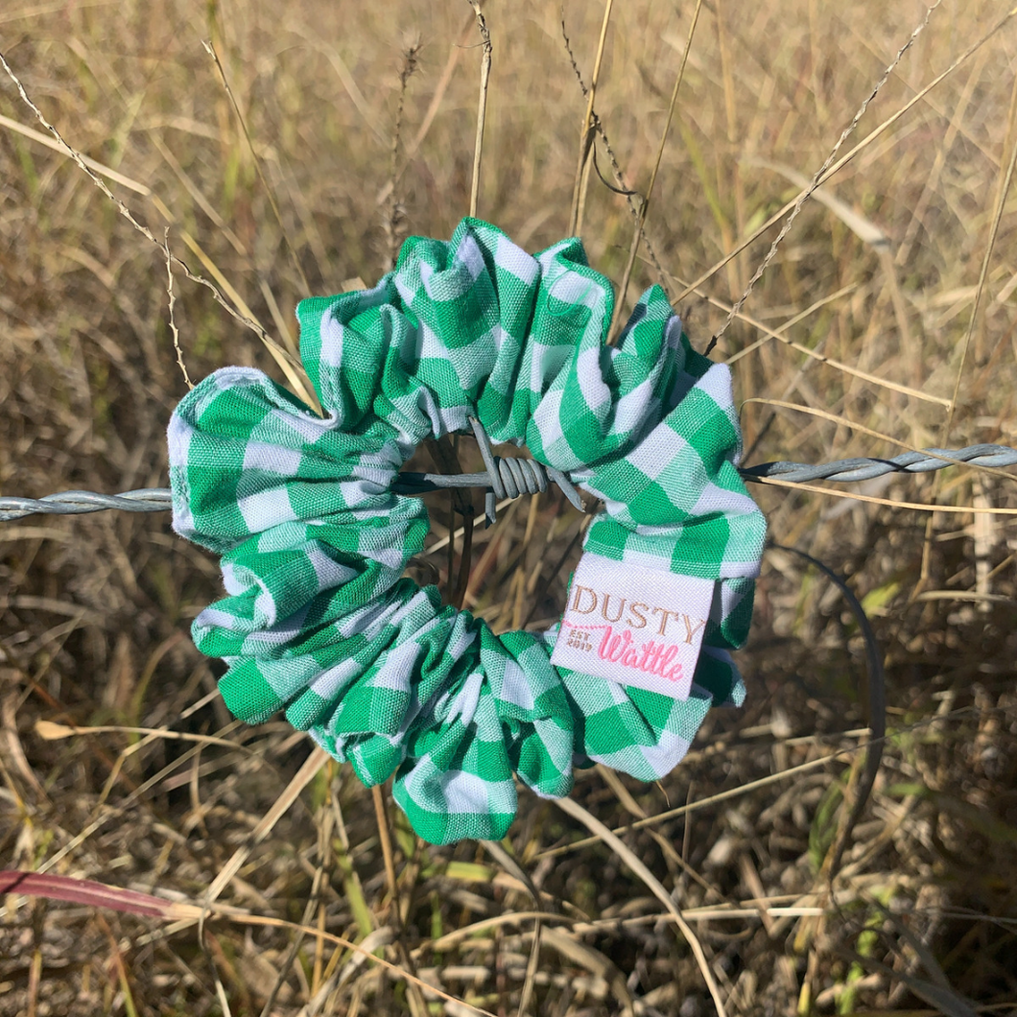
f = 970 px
Query: Give me the width of the green gingham scrunchie at pixel column 367, row 534, please. (in centimetres) Round it.
Result: 11 centimeters
Query: Compared to 5 centimeters, is the brand label wider? True or false?
Result: false
Query: I'd like to know the distance between the brand label at pixel column 632, row 626 and the green gingham scrunchie at pixel column 367, row 534. (in centimetres) Round it.
Result: 5 centimeters
Query: Give me the depth of the brand label. (in centimetres) Round it.
Result: 18 centimeters
